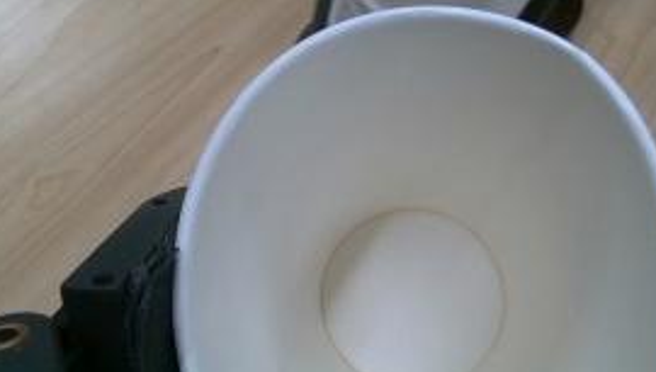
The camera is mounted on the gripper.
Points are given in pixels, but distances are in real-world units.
Tell me how far it is between point 76,105 and point 64,256. -> Straight line: 0.072m.
Tell me how far it is between point 20,35 and point 32,266. -> Straight line: 0.118m.
Tell me how far it is between point 620,69 and point 13,49. -> Straight line: 0.314m.
Which is the more faraway one, point 620,69 or point 76,105? -> Point 620,69 is deeper.
Point 64,256 or point 178,246, farther from camera? -> The farther one is point 64,256.
For my depth test, please say which of point 32,266 and point 13,49 is the farther object. -> Point 13,49 is deeper.
Let me know the depth of point 20,35. -> Maybe 0.255m.
